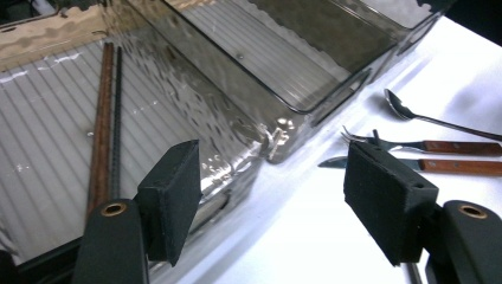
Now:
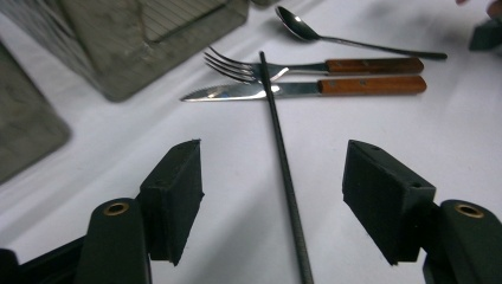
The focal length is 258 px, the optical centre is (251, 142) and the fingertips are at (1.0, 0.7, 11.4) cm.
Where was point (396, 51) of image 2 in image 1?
[478, 133]
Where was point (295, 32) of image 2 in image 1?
[396, 111]
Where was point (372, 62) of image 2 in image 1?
[462, 145]
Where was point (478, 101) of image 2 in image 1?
out of view
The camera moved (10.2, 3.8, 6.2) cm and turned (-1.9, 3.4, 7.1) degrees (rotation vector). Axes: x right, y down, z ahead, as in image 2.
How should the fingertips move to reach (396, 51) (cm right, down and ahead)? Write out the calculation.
In image 1: (478, 133)
Lens distortion: small
Corrected for the turn = (478, 133) rotated by (1.9, -3.4, -7.1) degrees = (450, 99)
Shift in x = 450 − 396 = 54 px
Pixels from centre = 450 − 251 = 199 px
Depth = (focal length × move right − pixels from centre × move ahead) ÷ shift = (258 × 10.2 − 199 × 6.2) ÷ 54 = (2631.6 − 1233.8) ÷ 54 = 1397.8 ÷ 54 = 25.9 cm
Right of the camera ≈ 14.7 cm
Down from the camera ≈ -9.2 cm
Offset = (right, down, depth) − fingertips = (14.7, -9.2, 25.9) − (1.0, 0.7, 11.4) = (13.7, -9.9, 14.5) cm
Between the fingers? no
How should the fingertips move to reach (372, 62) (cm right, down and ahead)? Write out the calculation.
In image 1: (462, 145)
Lens distortion: small
Corrected for the turn = (462, 145) rotated by (1.9, -3.4, -7.1) degrees = (436, 112)
Shift in x = 436 − 372 = 64 px
Pixels from centre = 436 − 251 = 185 px
Depth = (focal length × move right − pixels from centre × move ahead) ÷ shift = (258 × 10.2 − 185 × 6.2) ÷ 64 = (2631.6 − 1147) ÷ 64 = 1484.6 ÷ 64 = 23.2 cm
Right of the camera ≈ 11.0 cm
Down from the camera ≈ -7.2 cm
Offset = (right, down, depth) − fingertips = (11.0, -7.2, 23.2) − (1.0, 0.7, 11.4) = (10.0, -7.9, 11.8) cm
Between the fingers? no
